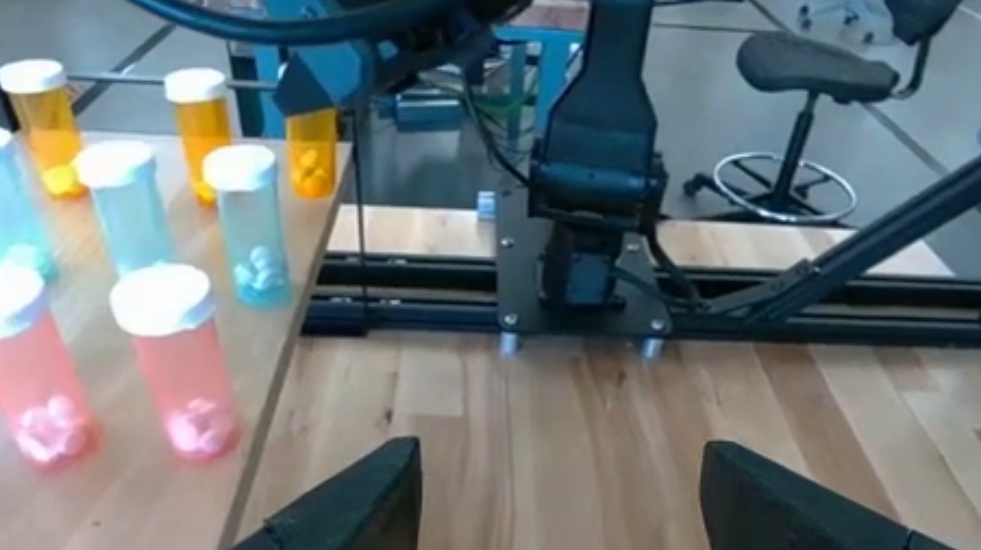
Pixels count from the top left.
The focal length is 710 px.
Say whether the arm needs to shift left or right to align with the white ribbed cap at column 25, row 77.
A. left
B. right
A. left
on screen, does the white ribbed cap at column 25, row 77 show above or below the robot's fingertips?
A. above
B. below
A. above
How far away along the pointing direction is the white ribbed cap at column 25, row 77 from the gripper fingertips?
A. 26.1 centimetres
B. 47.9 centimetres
A. 26.1 centimetres
